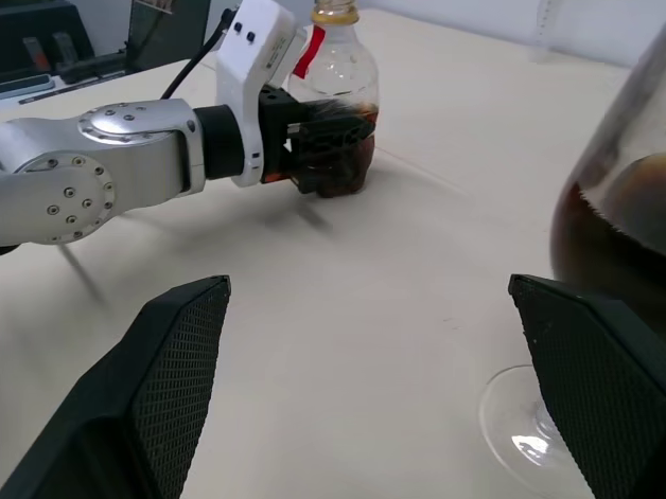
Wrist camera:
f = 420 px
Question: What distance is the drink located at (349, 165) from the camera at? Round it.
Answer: around 13 inches

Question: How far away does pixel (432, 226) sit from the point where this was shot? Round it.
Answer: around 12 inches

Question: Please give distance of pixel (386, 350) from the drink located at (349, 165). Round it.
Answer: around 6 inches

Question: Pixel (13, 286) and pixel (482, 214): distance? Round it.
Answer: around 13 inches

